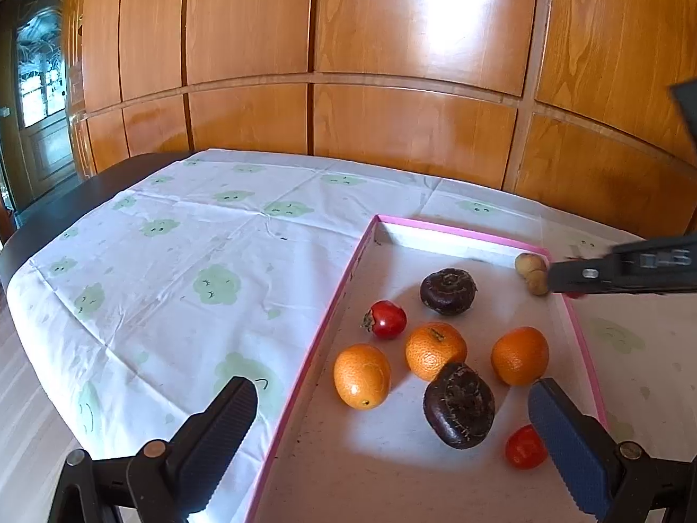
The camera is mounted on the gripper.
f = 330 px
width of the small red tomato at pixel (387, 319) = 3 centimetres
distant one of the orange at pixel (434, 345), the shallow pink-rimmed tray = The orange
